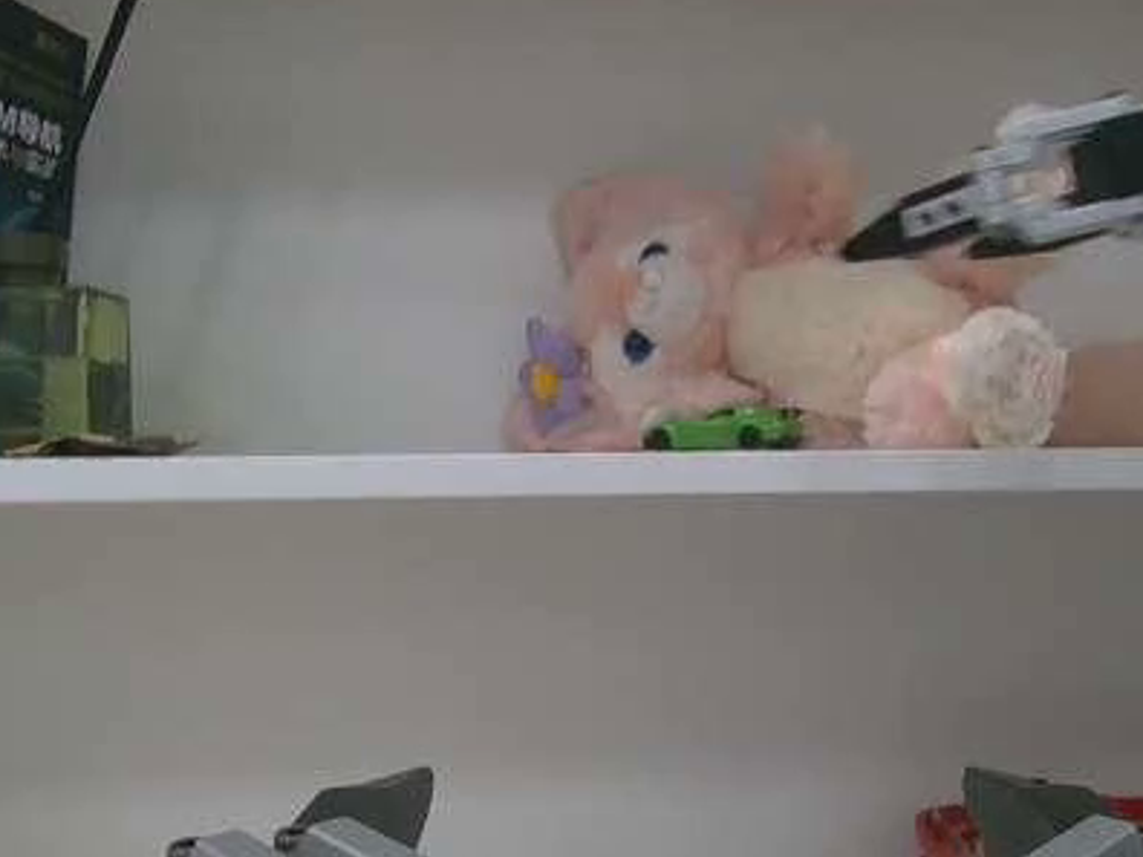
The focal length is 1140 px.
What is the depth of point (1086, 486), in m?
0.499
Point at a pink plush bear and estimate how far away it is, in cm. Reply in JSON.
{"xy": [783, 327], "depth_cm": 61.0}
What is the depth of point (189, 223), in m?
0.697
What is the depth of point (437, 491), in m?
0.482
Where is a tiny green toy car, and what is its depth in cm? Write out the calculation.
Pixel: (725, 428)
Edges: (647, 433), (800, 426)
Span in the image = sqrt((800 - 647)^2 + (433 - 426)^2) = 153 px
Physical span ≈ 7.8 cm
Distance = focal length * physical span / span in the image = 1140 * 7.8 / 153 = 58.1 cm
